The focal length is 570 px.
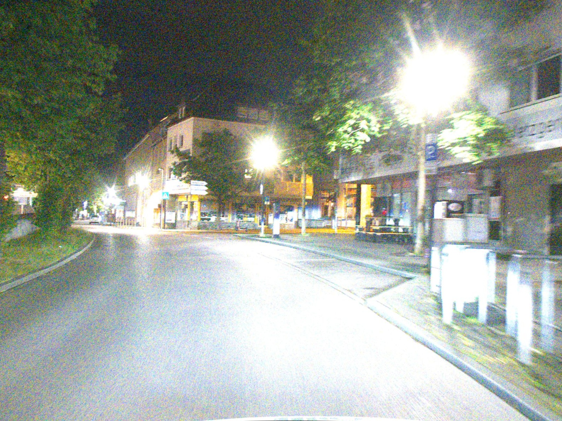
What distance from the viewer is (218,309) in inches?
350

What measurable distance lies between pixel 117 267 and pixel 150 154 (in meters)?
57.8

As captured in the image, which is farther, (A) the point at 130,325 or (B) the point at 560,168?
(B) the point at 560,168

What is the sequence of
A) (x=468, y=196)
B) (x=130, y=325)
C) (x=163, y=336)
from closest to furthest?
(x=163, y=336) < (x=130, y=325) < (x=468, y=196)

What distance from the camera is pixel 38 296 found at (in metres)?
9.84

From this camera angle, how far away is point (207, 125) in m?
51.4

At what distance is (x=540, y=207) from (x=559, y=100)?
367 cm

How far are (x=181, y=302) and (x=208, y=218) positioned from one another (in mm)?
43595

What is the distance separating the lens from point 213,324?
7.72 meters

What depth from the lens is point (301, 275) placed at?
13.5m

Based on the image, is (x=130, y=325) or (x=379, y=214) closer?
(x=130, y=325)

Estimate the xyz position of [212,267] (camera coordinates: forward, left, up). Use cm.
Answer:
(1542, 186, -148)

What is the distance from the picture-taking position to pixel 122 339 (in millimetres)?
6842

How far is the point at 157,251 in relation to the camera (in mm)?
21200

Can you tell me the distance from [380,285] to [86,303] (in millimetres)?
5818

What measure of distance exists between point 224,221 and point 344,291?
42.9 metres

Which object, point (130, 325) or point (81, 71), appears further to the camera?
point (81, 71)

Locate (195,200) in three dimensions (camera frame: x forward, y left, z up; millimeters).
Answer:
(53122, 8018, 864)

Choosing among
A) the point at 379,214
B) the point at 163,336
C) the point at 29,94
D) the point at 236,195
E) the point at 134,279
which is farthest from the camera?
the point at 236,195

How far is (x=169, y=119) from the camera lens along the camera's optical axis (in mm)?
67958

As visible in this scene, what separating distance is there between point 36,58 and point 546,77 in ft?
56.7

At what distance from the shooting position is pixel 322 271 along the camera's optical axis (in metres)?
14.5

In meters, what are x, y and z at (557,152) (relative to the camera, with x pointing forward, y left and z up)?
(17.09, -8.39, 1.70)
